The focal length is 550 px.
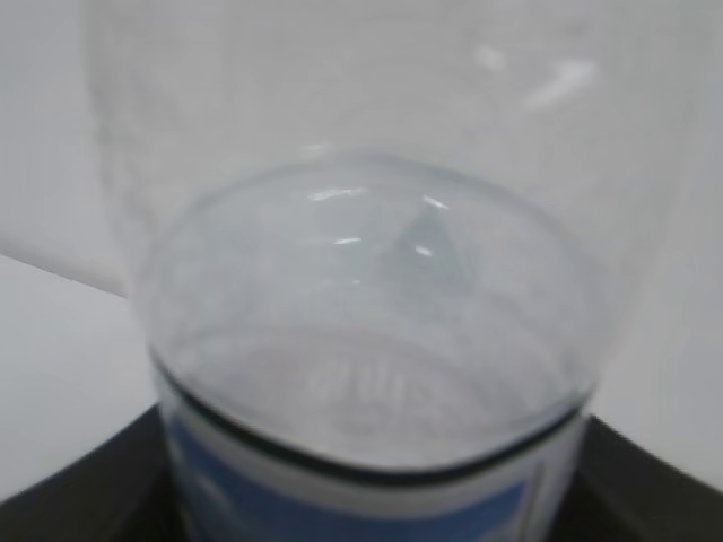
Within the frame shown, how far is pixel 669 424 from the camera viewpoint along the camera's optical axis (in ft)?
1.39

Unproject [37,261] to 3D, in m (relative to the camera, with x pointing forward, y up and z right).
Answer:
(0.574, -0.011, -0.335)

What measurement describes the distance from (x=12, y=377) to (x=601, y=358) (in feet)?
1.43

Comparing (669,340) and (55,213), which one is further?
(55,213)

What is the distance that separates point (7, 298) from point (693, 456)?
592 mm

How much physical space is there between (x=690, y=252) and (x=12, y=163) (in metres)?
0.59

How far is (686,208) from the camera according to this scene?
1.200 feet

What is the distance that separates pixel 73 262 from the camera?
559 mm

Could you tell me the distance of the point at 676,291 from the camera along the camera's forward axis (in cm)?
38.7

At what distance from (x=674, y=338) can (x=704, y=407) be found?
60mm

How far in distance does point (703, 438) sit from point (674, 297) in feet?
0.39

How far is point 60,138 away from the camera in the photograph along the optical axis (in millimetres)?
508

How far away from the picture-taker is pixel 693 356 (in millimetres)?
400

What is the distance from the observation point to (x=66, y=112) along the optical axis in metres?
0.50

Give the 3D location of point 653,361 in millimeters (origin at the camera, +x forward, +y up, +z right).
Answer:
(410, -82, 212)

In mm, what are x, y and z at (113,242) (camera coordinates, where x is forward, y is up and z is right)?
(532, 8, -239)

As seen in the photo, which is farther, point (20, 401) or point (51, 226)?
point (51, 226)

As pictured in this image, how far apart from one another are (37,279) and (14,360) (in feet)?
0.43

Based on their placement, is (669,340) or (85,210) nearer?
(669,340)

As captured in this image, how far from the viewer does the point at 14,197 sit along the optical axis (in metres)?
0.55

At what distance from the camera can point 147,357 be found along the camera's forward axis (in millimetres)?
464
